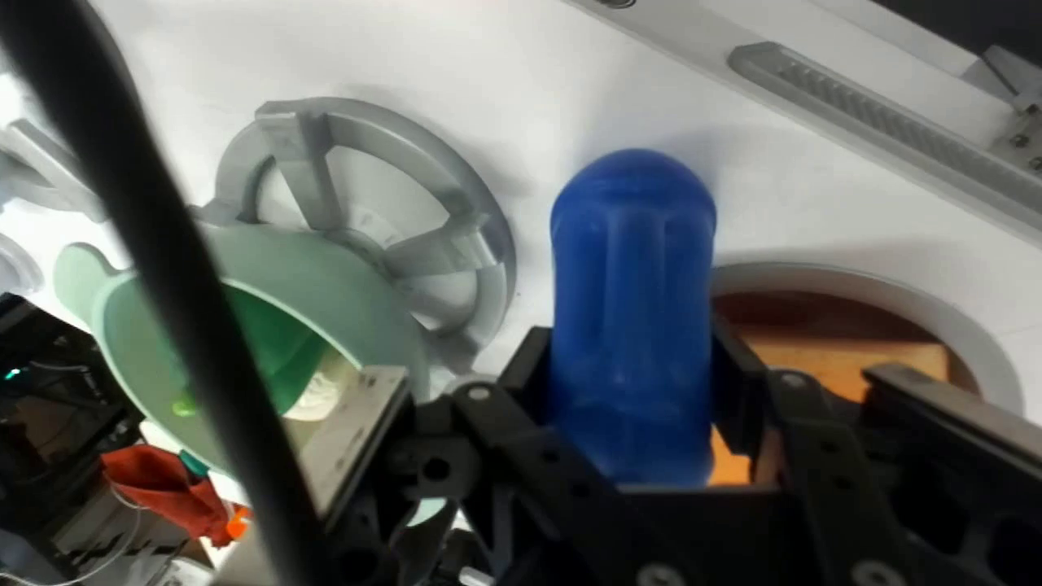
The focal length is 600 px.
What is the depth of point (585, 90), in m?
0.189
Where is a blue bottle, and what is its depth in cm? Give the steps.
Pixel: (631, 317)
Opposite edges: (554, 316), (710, 319)
Span in the image = √((710 − 554)² + (319 − 316)²) = 156 px
Physical span ≈ 3.6 cm
Depth = focal length × physical span / span in the image = 600 × 3.6 / 156 = 13.8 cm
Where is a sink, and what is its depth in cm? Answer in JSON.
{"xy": [952, 330], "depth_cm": 20.4}
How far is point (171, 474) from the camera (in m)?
1.036
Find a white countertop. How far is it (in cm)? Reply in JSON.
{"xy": [505, 74], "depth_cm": 19.4}
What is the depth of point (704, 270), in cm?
14.3
